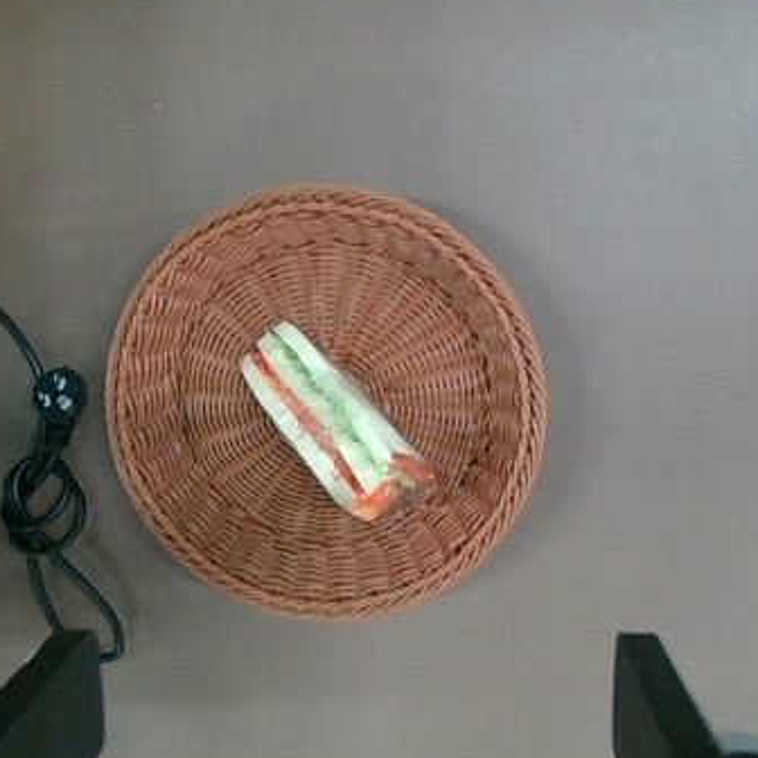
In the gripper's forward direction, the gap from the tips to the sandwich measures 373 millimeters.
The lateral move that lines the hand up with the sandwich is 43 millimeters to the left.
